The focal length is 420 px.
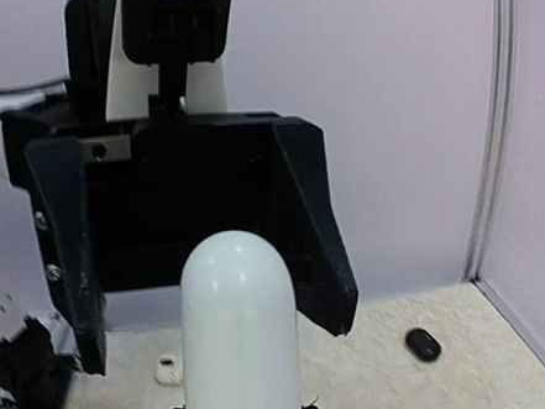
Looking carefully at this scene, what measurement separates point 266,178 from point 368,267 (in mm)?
610

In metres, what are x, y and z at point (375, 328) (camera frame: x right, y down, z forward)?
(0.167, 0.197, 0.646)

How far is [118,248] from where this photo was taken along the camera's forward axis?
16.3 cm

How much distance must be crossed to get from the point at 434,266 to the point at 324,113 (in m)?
0.38

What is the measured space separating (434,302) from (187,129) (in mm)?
658

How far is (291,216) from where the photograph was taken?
155 millimetres

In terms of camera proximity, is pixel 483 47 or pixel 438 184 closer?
pixel 483 47

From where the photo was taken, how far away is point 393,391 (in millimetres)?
524

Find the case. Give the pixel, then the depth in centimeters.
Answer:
(240, 361), 7.5 centimeters

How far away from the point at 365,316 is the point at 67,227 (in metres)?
0.63

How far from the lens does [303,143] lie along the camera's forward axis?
15.1 cm

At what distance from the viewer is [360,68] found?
597 mm

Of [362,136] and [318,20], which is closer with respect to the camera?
[318,20]

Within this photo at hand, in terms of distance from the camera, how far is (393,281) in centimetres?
76.5

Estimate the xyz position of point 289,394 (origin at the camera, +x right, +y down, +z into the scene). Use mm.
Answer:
(4, 37, 77)

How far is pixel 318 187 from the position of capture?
135 millimetres

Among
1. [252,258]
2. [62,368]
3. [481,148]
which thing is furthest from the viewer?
[481,148]

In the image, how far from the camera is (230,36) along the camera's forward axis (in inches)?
21.59
